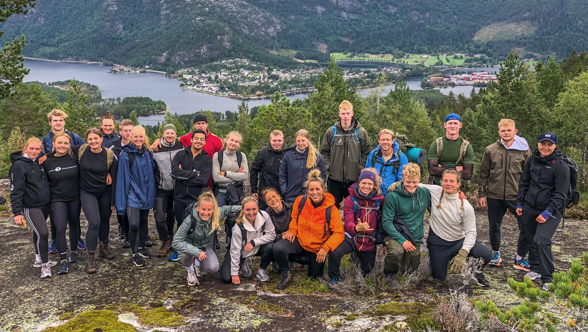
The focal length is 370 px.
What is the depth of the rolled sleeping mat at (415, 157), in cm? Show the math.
Edge pixels: (406, 153), (425, 153)
True span ≈ 28.4 cm
Span in the image = 425 - 406 = 19 px
Depth = focal length × true span / span in the image = 370 × 28.4 / 19 = 553.1 cm
